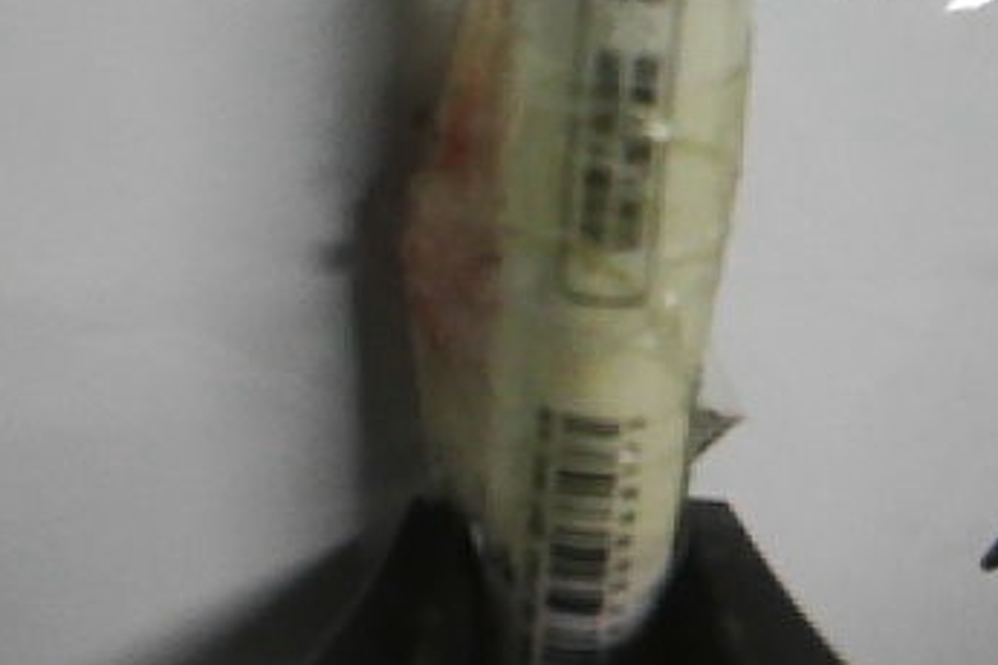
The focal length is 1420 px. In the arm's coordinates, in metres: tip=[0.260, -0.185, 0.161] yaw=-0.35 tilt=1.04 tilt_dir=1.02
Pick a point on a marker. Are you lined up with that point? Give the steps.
Marker: pixel (617, 290)
Spot straight below the gripper: (569, 605)
Offset right in the image ≈ -0.011 m, ignoring height (the point only appears right of the landing spot because of the viewpoint)
Offset up in the image ≈ 0.004 m
Image right, in the arm's axes = (cos(yaw), sin(yaw)) = (cos(-0.35), sin(-0.35)) = (0.939, -0.343)
Image up, in the arm's axes = (-sin(yaw), cos(yaw)) = (0.343, 0.939)
Move = offset right × image right + offset up × image up = -0.011 × (0.939, -0.343) + 0.004 × (0.343, 0.939) = (-0.009, 0.008) m
Target = tip + move = (0.260, -0.185) + (-0.009, 0.008) = (0.251, -0.177) m
Distance to move = √((-0.009)² + 0.008²) = 0.012 m
Lined up (within 0.02 m)? 0.012 < 0.02, so yes
